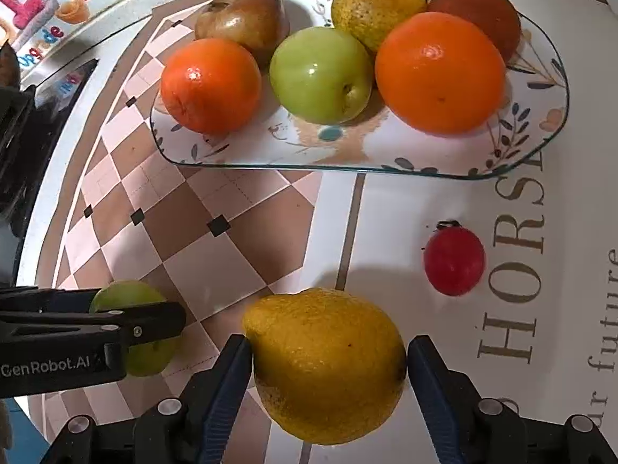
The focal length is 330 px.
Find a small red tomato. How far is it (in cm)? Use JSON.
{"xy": [454, 257], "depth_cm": 13.2}
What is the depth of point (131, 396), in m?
0.193
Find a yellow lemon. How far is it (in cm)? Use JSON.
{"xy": [329, 356], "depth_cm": 10.1}
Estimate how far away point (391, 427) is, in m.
0.146
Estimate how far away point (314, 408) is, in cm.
10.1
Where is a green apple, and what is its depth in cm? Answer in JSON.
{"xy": [320, 70], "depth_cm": 13.9}
